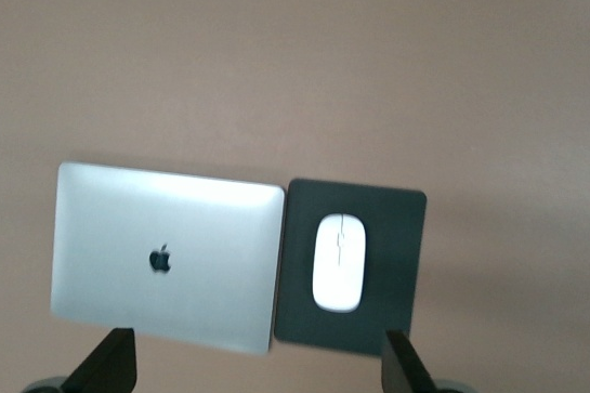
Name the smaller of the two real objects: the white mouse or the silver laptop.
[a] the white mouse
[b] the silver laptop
a
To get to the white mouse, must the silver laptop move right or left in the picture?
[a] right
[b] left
a
